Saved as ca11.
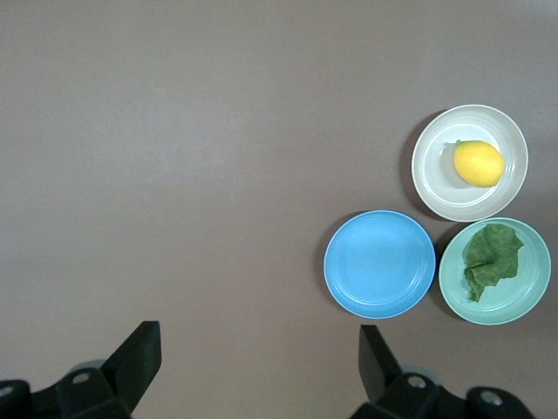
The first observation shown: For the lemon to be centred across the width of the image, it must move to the left.
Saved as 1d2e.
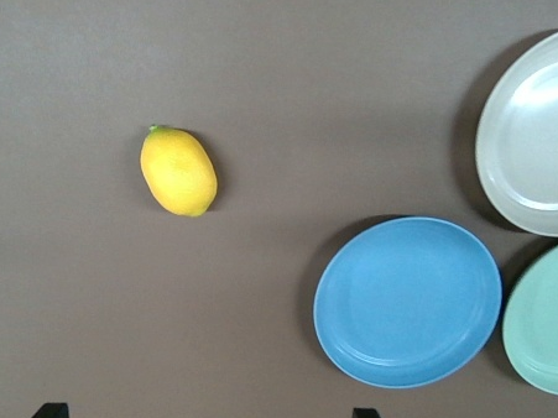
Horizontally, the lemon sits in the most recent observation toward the left.
